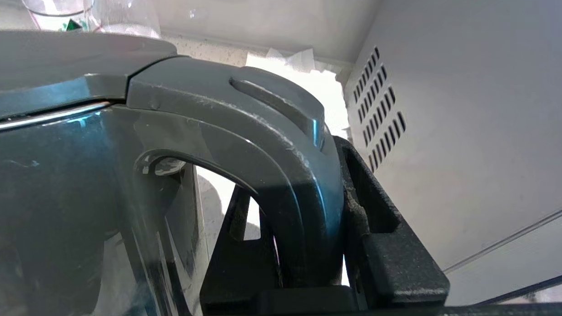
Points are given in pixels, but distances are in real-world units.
The distance of the point at (515, 124) from the point at (450, 129) is about 6 centimeters.
The camera sees the point at (323, 15) at a depth of 42 centimeters.
The point at (450, 129) appears at a camera distance of 22 centimeters.
The camera is separated from the point at (247, 48) by 45 centimeters.
From the viewpoint of this photo, the point at (337, 108) is 41 centimeters away.
Looking at the point at (382, 152) and the point at (499, 186), what sits nearer the lens is the point at (499, 186).
From the viewpoint of this photo, the point at (515, 124) is 17 centimeters away.
